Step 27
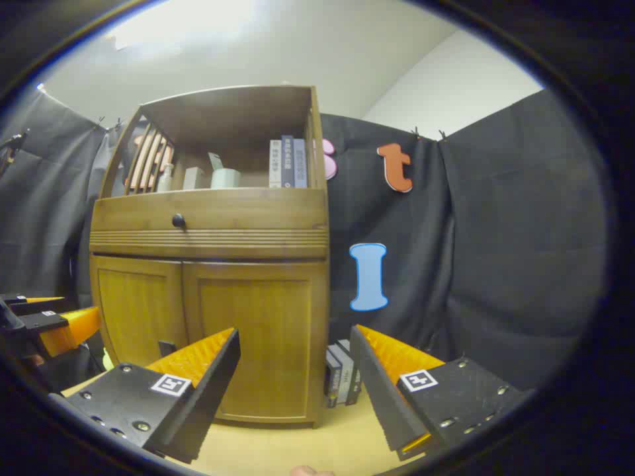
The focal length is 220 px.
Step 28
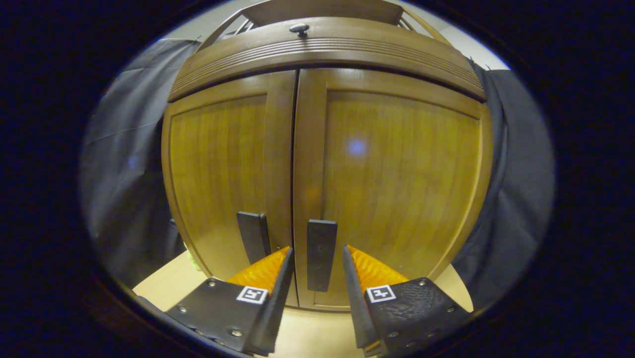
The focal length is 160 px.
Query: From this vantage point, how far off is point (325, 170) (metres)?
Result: 0.149 m
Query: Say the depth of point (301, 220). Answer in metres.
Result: 0.170 m
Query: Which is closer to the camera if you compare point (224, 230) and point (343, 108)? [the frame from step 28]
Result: point (343, 108)
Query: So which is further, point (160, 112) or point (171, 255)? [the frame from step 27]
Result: point (160, 112)
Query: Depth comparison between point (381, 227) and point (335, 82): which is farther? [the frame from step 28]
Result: point (381, 227)
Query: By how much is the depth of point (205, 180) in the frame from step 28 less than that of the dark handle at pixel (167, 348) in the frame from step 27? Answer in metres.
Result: 0.110 m
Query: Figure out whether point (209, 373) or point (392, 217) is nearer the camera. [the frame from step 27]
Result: point (209, 373)
